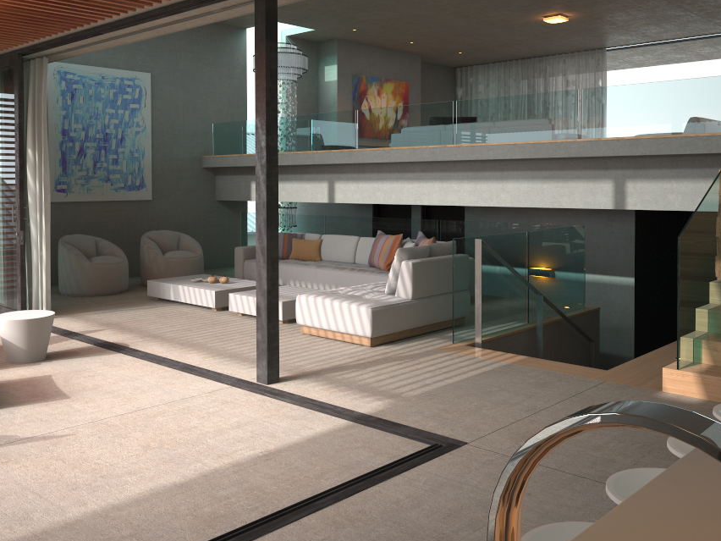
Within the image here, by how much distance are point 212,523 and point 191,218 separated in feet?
31.7

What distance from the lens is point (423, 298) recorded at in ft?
24.2

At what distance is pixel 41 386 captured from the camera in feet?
18.5

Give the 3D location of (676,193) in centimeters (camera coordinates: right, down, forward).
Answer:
(327, -80, 779)

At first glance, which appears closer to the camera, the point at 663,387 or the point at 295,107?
the point at 663,387

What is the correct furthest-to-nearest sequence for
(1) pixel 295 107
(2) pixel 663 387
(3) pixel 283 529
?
1. (1) pixel 295 107
2. (2) pixel 663 387
3. (3) pixel 283 529

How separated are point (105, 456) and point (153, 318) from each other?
13.8 feet

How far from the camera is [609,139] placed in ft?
25.9

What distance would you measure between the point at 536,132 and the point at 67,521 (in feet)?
22.3

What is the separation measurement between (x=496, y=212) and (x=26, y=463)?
824 cm

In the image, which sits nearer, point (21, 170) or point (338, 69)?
point (21, 170)

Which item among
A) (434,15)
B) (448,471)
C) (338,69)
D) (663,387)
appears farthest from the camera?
(338,69)

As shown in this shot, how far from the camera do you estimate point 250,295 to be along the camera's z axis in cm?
833

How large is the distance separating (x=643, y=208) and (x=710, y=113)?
119 centimetres

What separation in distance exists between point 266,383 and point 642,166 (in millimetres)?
4791

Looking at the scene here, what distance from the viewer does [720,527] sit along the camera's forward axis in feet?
4.48

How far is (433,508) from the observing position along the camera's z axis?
11.7 ft

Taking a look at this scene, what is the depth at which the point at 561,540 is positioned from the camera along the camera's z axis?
1.94m

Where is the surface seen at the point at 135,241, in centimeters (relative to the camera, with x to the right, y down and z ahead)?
(-360, -46, 1189)

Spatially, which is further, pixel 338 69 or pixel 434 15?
pixel 338 69

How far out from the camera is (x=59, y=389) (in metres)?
5.56

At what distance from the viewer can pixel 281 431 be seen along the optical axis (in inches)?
184

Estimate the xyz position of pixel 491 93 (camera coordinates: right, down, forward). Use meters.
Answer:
(3.07, -4.14, 17.31)
